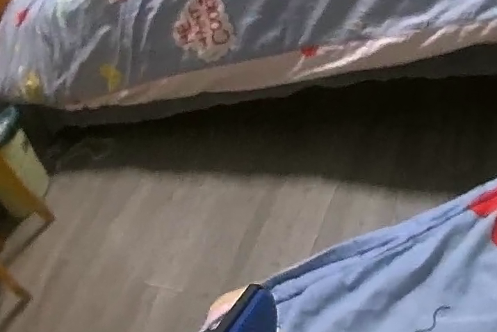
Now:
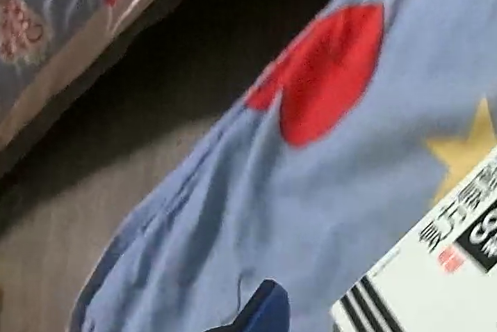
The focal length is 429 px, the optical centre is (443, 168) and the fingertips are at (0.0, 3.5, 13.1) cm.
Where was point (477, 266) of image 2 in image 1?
out of view
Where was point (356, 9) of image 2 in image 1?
out of view
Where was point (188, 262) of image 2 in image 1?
[402, 287]
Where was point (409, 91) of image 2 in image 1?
out of view
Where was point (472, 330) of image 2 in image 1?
out of view
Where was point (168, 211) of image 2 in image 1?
[392, 251]
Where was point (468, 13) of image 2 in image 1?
out of view
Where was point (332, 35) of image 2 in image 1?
out of view
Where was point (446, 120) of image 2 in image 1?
out of view
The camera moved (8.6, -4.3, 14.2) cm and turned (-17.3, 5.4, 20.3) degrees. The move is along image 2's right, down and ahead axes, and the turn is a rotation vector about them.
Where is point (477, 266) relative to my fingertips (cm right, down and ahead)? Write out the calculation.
In image 1: out of view, so can't triangulate
Estimated depth ≈ 12.9 cm
Right of the camera = (x - centre x) * depth / focal length = (477 - 443) * 12.9 / 429 = 1.0 cm
Down from the camera = (y - centre y) * depth / focal length = (266 - 168) * 12.9 / 429 = 2.9 cm
Offset = (right, down, depth) - fingertips = (1.0, 2.9, 12.9) - (0.0, 3.5, 13.1) = (1.0, -0.6, -0.2) cm
Between the fingers? yes
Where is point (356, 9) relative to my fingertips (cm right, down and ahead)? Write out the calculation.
In image 1: out of view, so can't triangulate
Estimated depth ≈ 22.8 cm
Right of the camera ≈ -4.9 cm
Down from the camera ≈ -9.0 cm
Offset = (right, down, depth) - fingertips = (-4.9, -9.0, 22.8) - (0.0, 3.5, 13.1) = (-4.9, -12.5, 9.7) cm
Between the fingers? no
